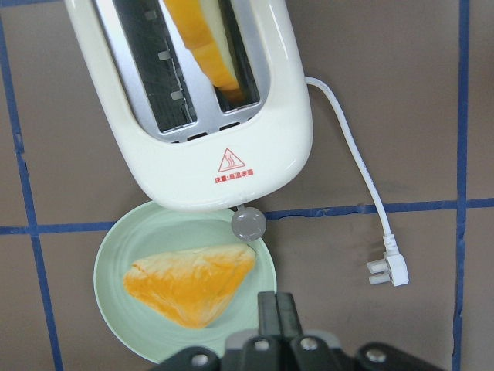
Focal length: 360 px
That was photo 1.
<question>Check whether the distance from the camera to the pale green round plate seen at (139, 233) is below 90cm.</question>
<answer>Yes</answer>
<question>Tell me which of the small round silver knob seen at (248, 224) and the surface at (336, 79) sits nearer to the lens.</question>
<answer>The small round silver knob seen at (248, 224)</answer>
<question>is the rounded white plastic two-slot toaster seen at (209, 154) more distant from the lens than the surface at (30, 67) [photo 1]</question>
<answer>No</answer>
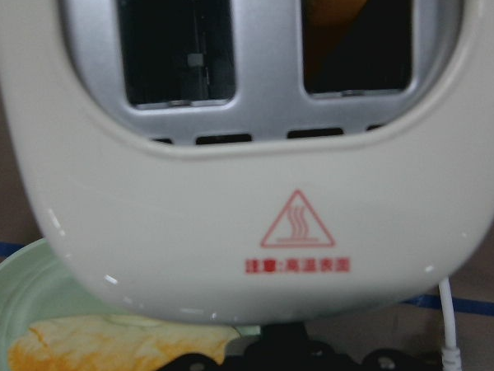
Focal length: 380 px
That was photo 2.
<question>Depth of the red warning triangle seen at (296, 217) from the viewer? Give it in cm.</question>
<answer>9.0cm</answer>
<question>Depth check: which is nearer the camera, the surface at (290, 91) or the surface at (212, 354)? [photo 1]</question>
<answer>The surface at (212, 354)</answer>
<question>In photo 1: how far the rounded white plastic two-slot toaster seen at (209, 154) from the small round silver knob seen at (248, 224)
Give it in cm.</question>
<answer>5.7cm</answer>
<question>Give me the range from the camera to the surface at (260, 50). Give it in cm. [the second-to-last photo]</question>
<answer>21.6cm</answer>
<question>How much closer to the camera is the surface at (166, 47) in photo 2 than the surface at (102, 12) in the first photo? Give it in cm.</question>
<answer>10.2cm</answer>
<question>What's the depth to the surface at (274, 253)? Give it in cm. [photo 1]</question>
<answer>40.2cm</answer>
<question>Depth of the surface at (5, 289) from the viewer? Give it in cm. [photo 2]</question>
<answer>24.2cm</answer>
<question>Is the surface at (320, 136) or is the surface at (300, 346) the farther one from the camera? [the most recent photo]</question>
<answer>The surface at (300, 346)</answer>
